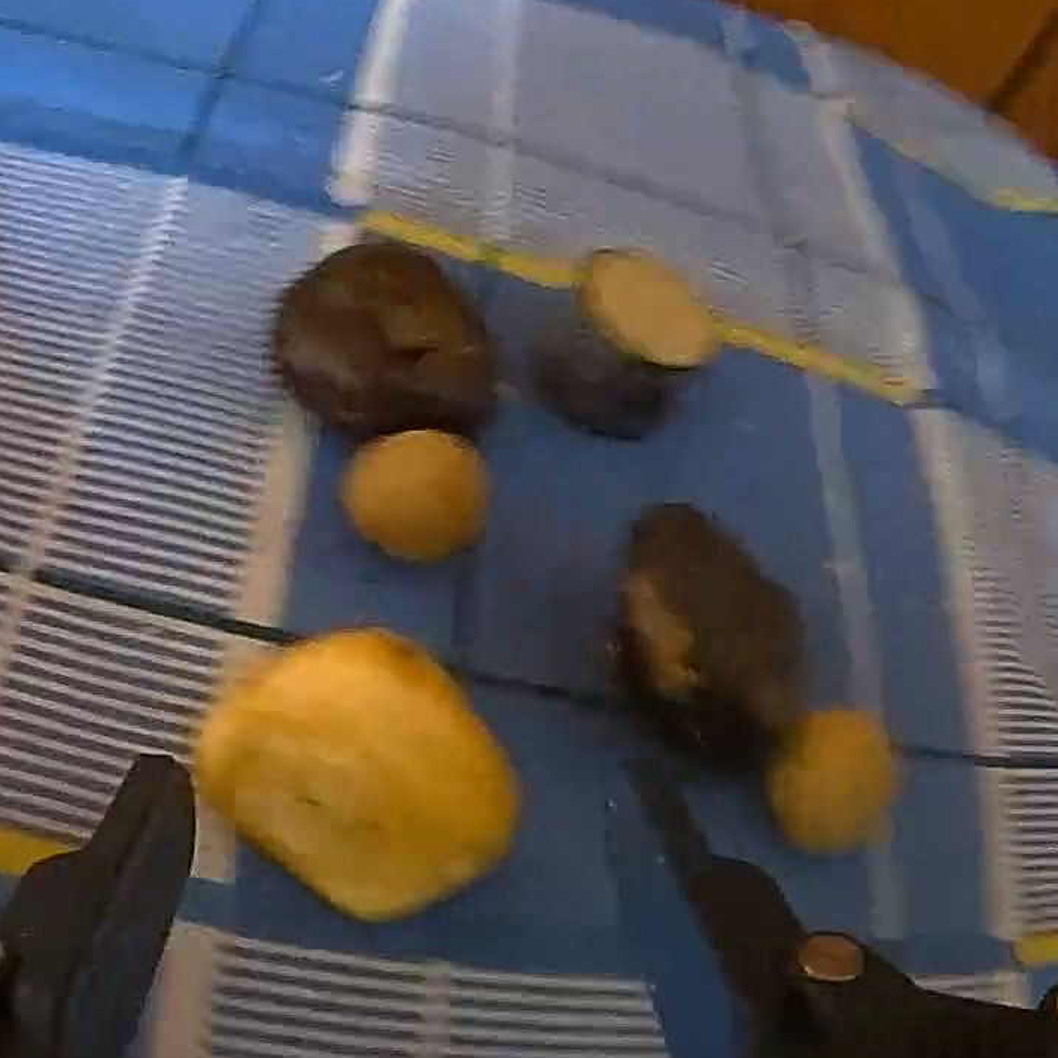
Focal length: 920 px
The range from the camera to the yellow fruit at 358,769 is 12 cm.
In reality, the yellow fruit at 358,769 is 4 cm wide.
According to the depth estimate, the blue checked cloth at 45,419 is 16 cm from the camera.
